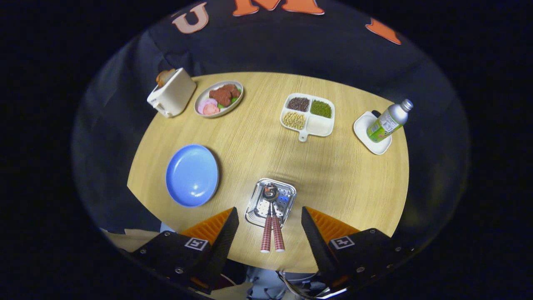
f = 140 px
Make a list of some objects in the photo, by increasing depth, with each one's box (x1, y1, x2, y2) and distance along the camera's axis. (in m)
- white divided dish: [353, 111, 392, 155]; 0.335 m
- white divided dish: [280, 93, 335, 142]; 0.348 m
- blue plate: [166, 144, 219, 207]; 0.349 m
- white toaster: [147, 68, 197, 118]; 0.367 m

